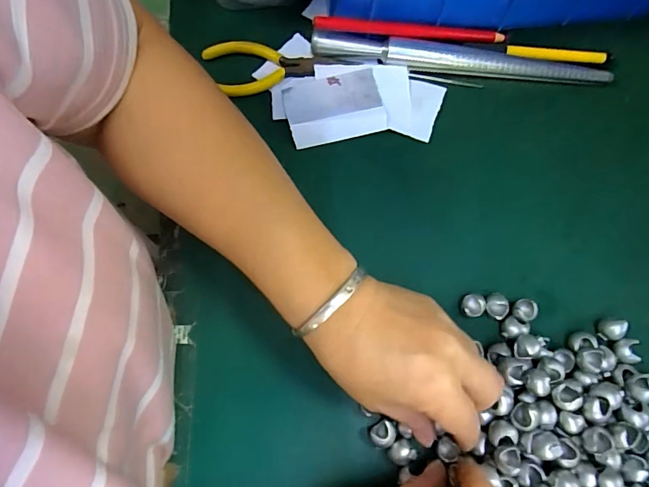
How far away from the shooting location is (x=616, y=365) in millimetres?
293

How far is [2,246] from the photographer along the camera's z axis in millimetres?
159

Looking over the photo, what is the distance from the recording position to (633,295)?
1.020 feet

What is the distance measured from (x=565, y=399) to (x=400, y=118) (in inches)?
8.96

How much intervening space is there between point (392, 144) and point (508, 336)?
0.545ft

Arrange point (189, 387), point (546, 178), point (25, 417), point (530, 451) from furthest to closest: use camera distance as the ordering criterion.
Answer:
1. point (546, 178)
2. point (189, 387)
3. point (530, 451)
4. point (25, 417)

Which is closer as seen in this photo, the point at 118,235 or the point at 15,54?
the point at 15,54

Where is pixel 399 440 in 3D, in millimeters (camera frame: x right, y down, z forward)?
(49, 128, 280)

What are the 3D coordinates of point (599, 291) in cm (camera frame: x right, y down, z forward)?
(19.9, 3.5, 31.3)

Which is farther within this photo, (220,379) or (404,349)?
(220,379)

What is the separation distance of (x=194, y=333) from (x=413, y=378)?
0.160 m

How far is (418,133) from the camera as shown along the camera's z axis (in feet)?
1.115

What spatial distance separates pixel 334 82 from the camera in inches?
13.48

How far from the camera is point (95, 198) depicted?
0.199 meters

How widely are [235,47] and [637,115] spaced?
0.334 m

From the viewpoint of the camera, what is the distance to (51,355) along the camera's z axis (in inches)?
7.04

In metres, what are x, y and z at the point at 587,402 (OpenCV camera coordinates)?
(0.164, 0.100, 0.270)

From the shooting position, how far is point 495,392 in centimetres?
25.1

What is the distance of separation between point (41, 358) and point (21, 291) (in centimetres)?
3.0

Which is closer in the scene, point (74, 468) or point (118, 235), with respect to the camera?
point (74, 468)

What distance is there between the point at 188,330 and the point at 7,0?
0.695ft

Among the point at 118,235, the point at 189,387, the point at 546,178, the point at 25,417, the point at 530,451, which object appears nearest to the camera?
the point at 25,417

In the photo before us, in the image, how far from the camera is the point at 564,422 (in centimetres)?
27.1
